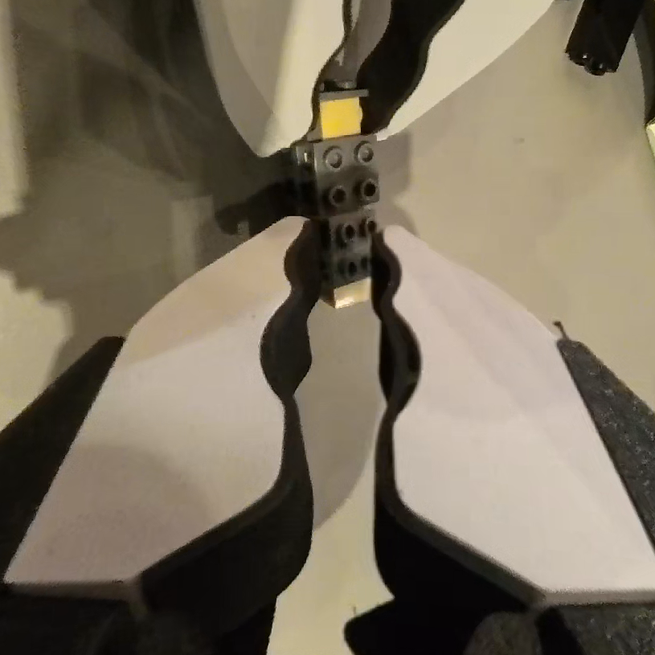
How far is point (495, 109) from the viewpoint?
181mm

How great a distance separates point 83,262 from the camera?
14.2cm

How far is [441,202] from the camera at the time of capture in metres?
0.18

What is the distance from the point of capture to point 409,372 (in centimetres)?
9.1

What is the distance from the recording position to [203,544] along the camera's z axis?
0.07 metres

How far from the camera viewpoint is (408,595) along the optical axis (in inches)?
3.01
